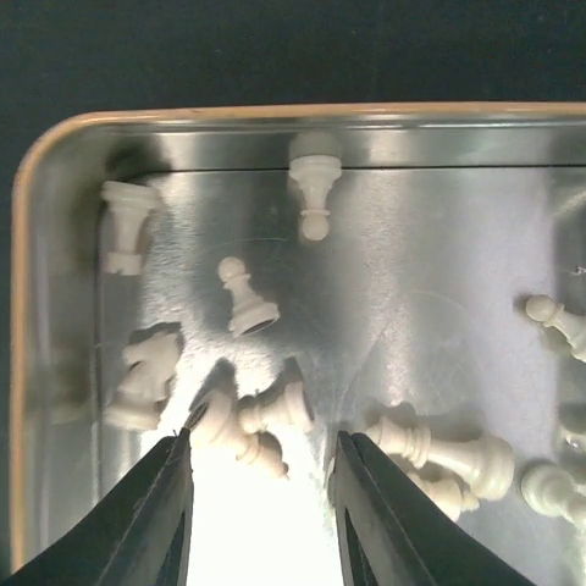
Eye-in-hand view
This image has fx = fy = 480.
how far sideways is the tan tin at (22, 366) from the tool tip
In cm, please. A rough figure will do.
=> Left by 5 cm
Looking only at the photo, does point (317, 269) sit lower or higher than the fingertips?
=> Higher
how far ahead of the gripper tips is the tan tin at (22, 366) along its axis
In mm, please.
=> 18 mm
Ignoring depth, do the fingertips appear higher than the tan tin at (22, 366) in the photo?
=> No
